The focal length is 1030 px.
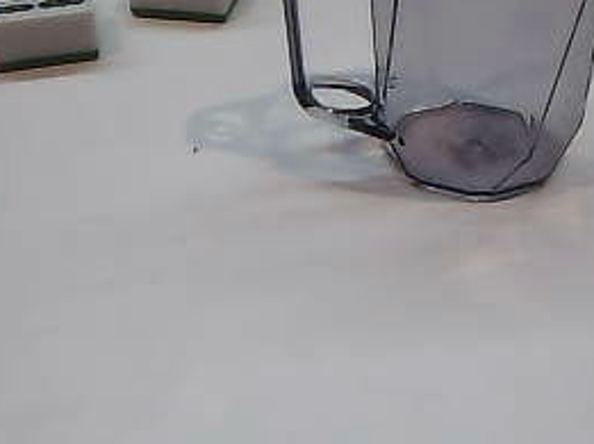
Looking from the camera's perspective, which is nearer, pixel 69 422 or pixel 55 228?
pixel 69 422

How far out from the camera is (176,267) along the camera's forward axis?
321 millimetres

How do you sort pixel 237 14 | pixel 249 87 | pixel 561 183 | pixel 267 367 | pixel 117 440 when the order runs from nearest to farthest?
1. pixel 117 440
2. pixel 267 367
3. pixel 561 183
4. pixel 249 87
5. pixel 237 14

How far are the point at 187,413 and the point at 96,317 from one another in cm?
4.8

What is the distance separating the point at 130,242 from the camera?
0.330m

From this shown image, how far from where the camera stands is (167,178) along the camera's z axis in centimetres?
36.0

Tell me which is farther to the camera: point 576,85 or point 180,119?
point 180,119

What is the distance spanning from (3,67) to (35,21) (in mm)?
24

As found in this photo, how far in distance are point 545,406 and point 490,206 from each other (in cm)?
8.9

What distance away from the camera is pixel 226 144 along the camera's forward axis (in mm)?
377

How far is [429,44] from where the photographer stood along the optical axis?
12.48 inches

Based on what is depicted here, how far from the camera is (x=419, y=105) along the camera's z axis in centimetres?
33.4

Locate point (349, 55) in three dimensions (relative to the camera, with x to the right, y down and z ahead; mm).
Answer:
(22, -69, 429)

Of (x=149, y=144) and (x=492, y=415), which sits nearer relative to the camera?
(x=492, y=415)

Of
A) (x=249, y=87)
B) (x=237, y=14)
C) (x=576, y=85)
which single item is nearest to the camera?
(x=576, y=85)

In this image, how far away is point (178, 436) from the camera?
266mm

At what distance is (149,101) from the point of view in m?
0.401

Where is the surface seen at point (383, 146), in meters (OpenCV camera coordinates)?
(0.031, -0.027, 0.373)

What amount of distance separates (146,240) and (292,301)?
56 millimetres

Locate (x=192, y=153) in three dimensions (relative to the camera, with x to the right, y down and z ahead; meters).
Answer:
(-0.038, -0.025, 0.371)

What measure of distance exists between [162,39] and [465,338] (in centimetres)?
21.3

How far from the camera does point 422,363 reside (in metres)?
0.286

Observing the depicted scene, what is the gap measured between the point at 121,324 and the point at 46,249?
46 millimetres
